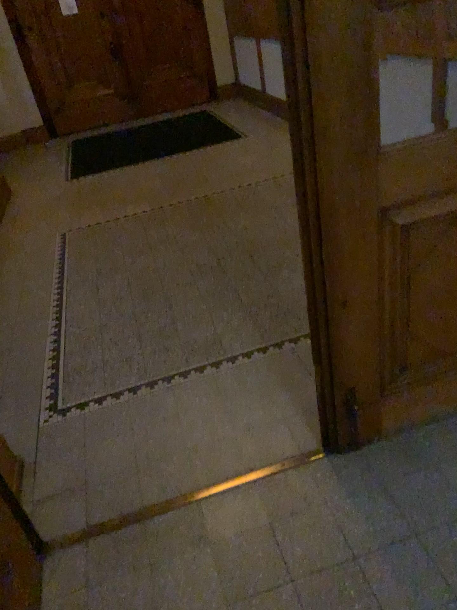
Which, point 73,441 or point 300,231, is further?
point 73,441

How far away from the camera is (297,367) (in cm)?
228

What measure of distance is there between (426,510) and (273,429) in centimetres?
61

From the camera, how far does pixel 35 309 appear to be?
3.14 m

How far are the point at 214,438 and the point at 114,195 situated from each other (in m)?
3.42

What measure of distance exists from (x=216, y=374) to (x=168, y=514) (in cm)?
74

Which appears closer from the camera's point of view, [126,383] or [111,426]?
[111,426]

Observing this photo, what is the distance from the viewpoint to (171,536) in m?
1.65

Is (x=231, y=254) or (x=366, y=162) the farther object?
(x=231, y=254)

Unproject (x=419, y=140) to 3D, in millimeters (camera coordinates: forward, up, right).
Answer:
(1362, 426, 518)

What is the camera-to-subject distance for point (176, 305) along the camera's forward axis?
290 cm

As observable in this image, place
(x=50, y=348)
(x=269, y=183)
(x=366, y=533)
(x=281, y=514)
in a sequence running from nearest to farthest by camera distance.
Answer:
(x=366, y=533) < (x=281, y=514) < (x=50, y=348) < (x=269, y=183)

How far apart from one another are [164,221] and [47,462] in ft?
7.85

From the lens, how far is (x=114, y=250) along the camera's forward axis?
12.2ft

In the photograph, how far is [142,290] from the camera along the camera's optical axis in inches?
122

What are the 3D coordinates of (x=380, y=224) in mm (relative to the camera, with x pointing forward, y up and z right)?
(1417, 209, 432)

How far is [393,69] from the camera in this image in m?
3.71

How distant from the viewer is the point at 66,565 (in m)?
1.63

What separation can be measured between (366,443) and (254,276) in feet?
4.64

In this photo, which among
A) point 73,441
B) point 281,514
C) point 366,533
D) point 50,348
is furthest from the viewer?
point 50,348

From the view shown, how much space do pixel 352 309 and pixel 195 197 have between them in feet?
10.1

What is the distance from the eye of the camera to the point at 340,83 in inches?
46.7

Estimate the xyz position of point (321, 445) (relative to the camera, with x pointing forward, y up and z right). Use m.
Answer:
(1.86, -0.54, 0.35)
